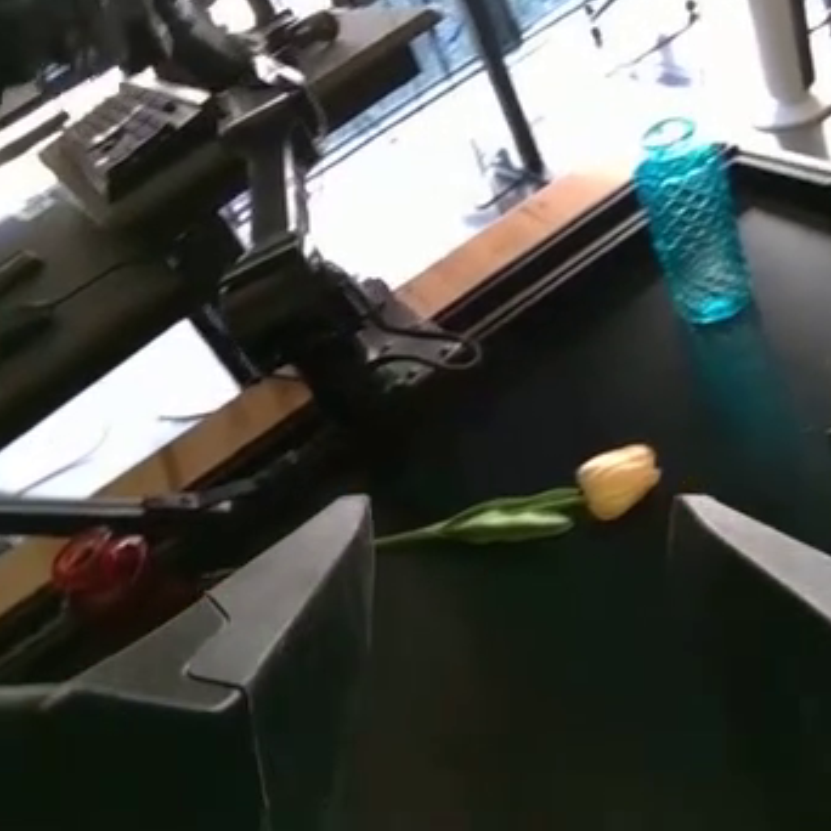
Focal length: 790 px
side offset from the gripper to the cream tulip at column 615, row 477	3.0 inches right.
fingers to the cream tulip at column 615, row 477 forward along the gripper's pointing direction	12.1 inches.
